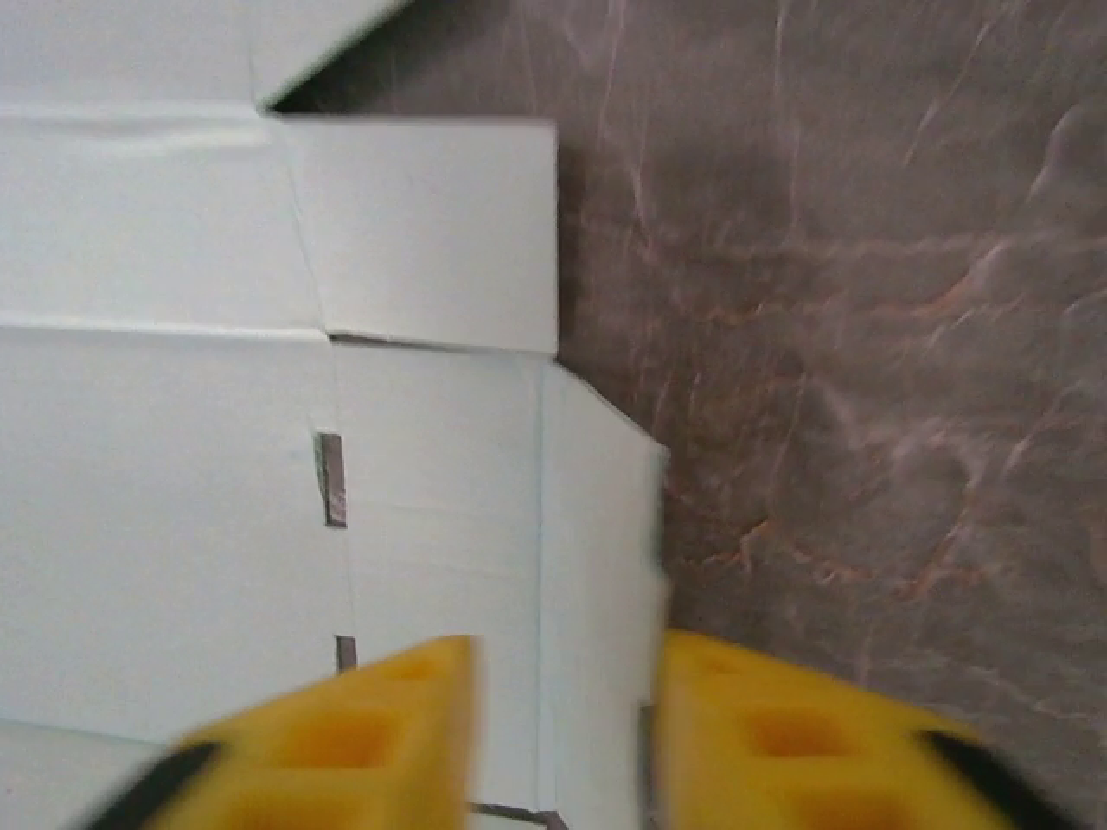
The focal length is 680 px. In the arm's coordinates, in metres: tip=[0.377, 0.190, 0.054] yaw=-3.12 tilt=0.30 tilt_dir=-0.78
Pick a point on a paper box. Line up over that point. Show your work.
Paper box: pixel (294, 422)
Going straight down, the gripper lands at: (597, 565)
Gap right in the image ≈ -0.061 m
Gap up in the image ≈ 0.022 m
Image right, in the arm's axes = (cos(yaw), sin(yaw)) = (cos(-3.12), sin(-3.12)) = (-1.000, -0.022)
Image up, in the arm's axes = (-sin(yaw), cos(yaw)) = (0.022, -1.000)
Move = gap right * image right + gap up * image up = -0.061 * (-1.000, -0.022) + 0.022 * (0.022, -1.000) = (0.061, -0.021) m
Goal = tip + move = (0.377, 0.190) + (0.061, -0.021) = (0.438, 0.169) m
Length of the move = sqrt(0.061^2 + (-0.021)^2) = 0.065 m
Already lined up (within 0.02 m)? 0.065 >= 0.02, so no
